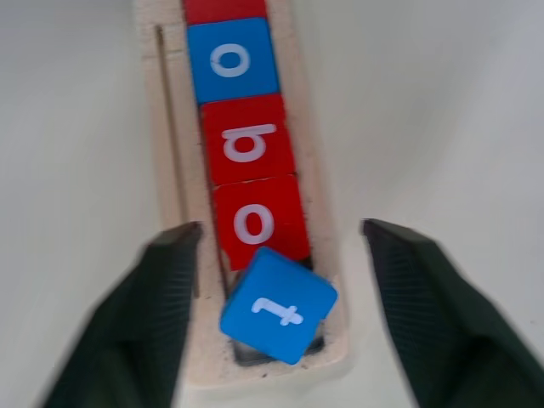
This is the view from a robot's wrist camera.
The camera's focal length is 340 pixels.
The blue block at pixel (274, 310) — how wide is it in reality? 2.8 cm.
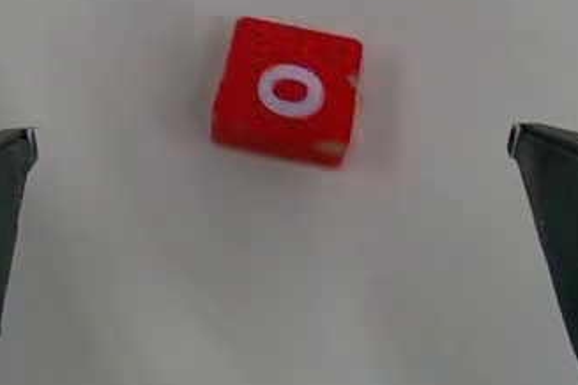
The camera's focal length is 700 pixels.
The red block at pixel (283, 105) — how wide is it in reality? 3.3 cm.
